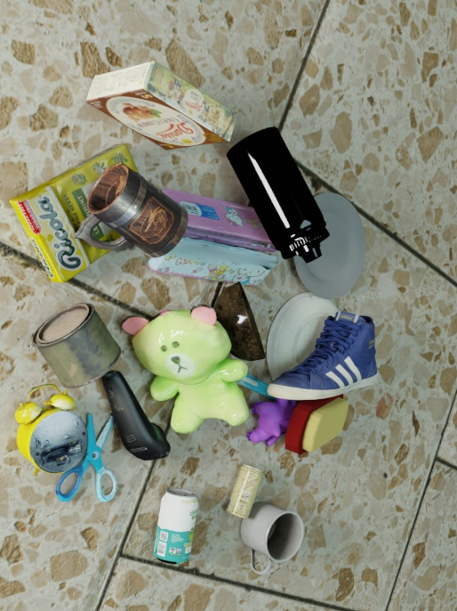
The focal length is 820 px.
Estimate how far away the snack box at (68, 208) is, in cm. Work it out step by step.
Edges: (22, 227), (137, 168)
Real size across the view ≈ 16.9 cm
Size in the image = √((137 − 22)² + (227 − 168)²) = 129 px
Depth = focal length × real size ÷ size in the image = 820 × 16.9 ÷ 129 = 107.4 cm
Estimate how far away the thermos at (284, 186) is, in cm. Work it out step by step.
Edges: (247, 135), (313, 260)
Real size across the view ≈ 20.8 cm
Size in the image = √((313 − 247)² + (260 − 135)²) = 141 px
Depth = focal length × real size ÷ size in the image = 820 × 20.8 ÷ 141 = 121.0 cm
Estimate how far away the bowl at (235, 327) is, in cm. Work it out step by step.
Edges: (222, 284), (251, 361)
Real size across the view ≈ 12.3 cm
Size in the image = √((251 − 222)² + (361 − 284)²) = 82 px
Depth = focal length × real size ÷ size in the image = 820 × 12.3 ÷ 82 = 123.0 cm
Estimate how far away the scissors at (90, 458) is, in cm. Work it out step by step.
Edges: (108, 417), (108, 502)
Real size across the view ≈ 11.7 cm
Size in the image = 502 − 417 = 85 px
Depth = focal length × real size ÷ size in the image = 820 × 11.7 ÷ 85 = 112.9 cm
